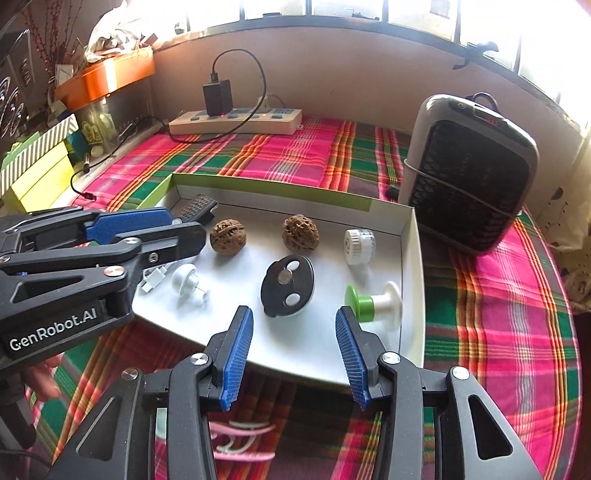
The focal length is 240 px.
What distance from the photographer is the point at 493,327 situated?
0.145 meters

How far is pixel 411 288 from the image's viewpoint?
0.154 meters

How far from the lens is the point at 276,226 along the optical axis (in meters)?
0.218

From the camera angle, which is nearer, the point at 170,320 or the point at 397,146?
the point at 170,320

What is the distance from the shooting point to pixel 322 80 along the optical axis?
0.389m

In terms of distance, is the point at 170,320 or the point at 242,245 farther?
the point at 242,245

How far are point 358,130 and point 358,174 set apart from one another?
0.567ft

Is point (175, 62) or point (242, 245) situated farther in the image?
point (175, 62)

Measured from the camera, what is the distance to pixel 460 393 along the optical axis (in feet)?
0.167

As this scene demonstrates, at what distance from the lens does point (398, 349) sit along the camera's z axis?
0.458 feet

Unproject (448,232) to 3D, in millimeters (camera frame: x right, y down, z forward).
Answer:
(139, -8, 188)

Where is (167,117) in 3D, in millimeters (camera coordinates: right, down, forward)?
(-324, -317, 498)

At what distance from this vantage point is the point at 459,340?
140mm

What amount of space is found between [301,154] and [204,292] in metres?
0.235

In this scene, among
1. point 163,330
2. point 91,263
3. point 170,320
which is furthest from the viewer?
point 170,320

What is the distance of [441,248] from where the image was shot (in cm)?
20.1

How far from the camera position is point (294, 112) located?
0.386 meters

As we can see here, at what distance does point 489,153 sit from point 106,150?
651 mm

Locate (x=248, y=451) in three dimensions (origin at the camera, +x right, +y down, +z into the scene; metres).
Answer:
(-0.025, 0.114, 0.091)

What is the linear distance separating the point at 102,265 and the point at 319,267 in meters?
0.150

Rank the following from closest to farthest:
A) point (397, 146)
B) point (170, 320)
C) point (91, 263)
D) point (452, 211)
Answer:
point (91, 263), point (170, 320), point (452, 211), point (397, 146)

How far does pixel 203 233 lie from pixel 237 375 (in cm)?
7.8

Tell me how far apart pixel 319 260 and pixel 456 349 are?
0.131m
